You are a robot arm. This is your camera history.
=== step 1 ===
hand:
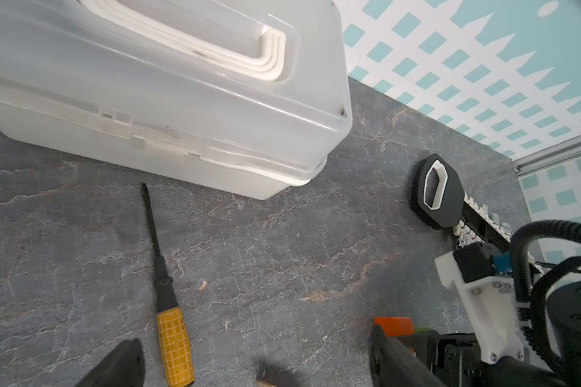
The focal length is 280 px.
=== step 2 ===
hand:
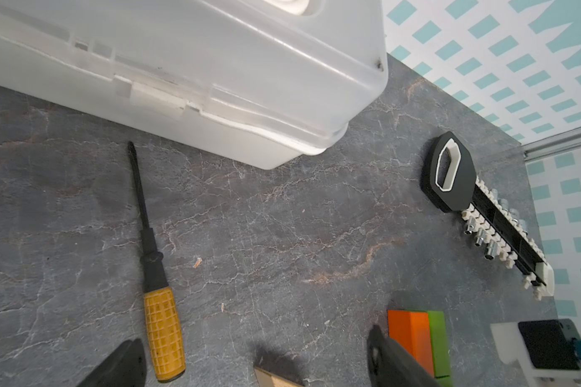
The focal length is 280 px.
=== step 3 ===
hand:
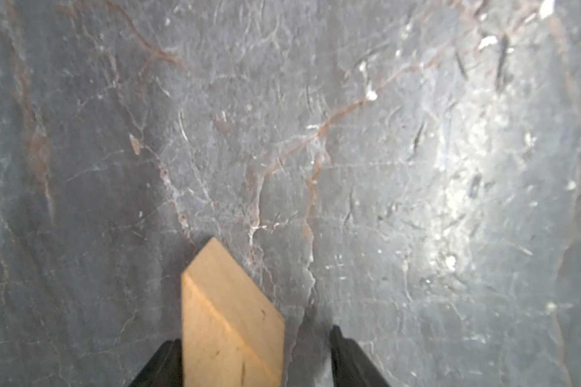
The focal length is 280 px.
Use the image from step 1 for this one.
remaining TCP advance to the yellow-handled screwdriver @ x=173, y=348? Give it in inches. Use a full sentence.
Ignoring sideways offset, the yellow-handled screwdriver @ x=173, y=348 is ahead of the fingertips along the approach axis by 3 in.

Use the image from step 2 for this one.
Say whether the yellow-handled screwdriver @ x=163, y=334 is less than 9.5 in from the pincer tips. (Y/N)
Y.

